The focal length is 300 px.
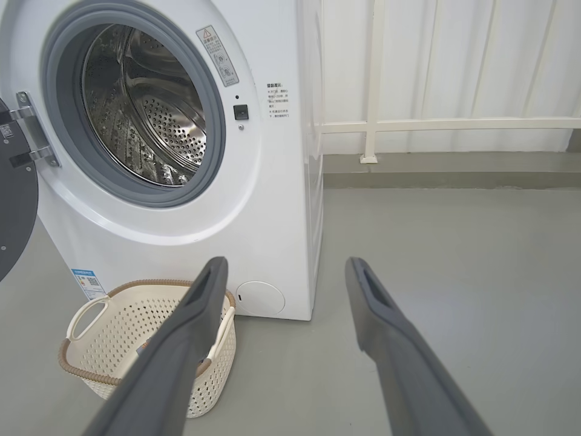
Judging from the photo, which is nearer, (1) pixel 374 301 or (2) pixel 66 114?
(1) pixel 374 301

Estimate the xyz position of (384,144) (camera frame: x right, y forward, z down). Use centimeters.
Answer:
(41.9, 135.5, -32.8)

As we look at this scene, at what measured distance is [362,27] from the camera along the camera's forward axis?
3.508 feet

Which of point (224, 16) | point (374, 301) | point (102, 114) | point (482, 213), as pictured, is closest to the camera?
point (374, 301)

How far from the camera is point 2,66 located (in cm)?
44.4

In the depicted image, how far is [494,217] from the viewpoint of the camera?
985 mm

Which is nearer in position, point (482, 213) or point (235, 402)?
point (235, 402)

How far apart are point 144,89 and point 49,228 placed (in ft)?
1.289

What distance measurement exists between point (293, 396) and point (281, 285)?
0.623 feet

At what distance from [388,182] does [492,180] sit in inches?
14.57

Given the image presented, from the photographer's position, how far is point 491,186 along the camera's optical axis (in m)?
1.157

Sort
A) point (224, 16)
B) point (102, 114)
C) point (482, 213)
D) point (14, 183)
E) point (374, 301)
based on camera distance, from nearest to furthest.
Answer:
1. point (374, 301)
2. point (224, 16)
3. point (14, 183)
4. point (102, 114)
5. point (482, 213)

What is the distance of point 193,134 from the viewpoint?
0.784 m

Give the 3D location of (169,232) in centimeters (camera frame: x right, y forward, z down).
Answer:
(-23.8, 58.4, 2.8)

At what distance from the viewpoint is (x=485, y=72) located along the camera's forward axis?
1.071 m

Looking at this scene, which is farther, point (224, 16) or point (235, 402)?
point (235, 402)

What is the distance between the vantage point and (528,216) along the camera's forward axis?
0.968 m

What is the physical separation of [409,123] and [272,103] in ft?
3.089

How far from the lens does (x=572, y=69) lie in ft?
3.399

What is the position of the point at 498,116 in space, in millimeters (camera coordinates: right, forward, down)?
(795, 1162, -387)

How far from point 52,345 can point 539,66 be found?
1.631 m

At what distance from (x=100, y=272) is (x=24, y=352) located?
24.4cm

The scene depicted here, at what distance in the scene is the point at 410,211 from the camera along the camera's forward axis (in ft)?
3.449
